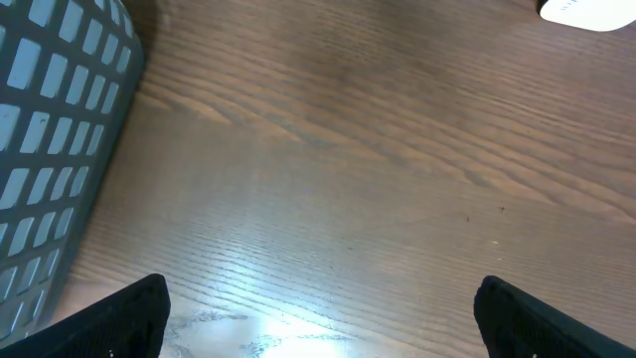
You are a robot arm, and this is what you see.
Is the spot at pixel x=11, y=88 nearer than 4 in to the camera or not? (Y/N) N
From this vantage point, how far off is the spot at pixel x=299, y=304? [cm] ~32.5 cm
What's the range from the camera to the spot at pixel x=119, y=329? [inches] ~3.1 in
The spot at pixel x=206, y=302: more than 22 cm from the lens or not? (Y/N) Y
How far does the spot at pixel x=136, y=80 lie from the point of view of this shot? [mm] ~310 mm
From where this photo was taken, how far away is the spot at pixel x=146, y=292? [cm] ~8.9 cm
